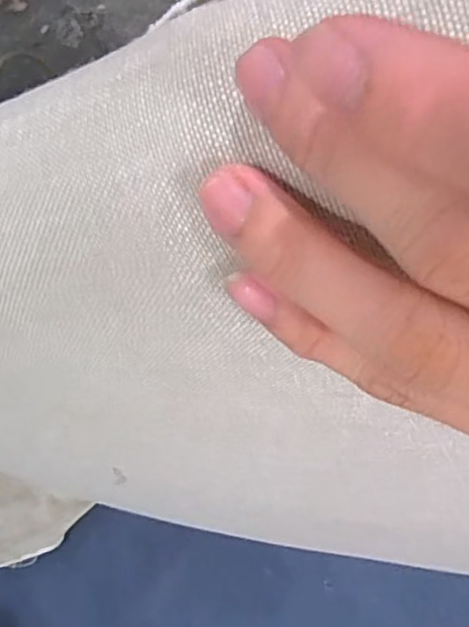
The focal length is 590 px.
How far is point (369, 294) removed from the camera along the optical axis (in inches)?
4.09

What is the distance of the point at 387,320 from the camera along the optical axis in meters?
0.102

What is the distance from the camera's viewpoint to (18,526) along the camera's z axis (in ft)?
1.806

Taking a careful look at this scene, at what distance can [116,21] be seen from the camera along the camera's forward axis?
1450 mm

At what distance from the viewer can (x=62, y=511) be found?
1.824ft

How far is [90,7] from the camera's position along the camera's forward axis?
1.517 metres

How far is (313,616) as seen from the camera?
0.601 m

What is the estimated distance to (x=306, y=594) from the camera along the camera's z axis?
1.978ft
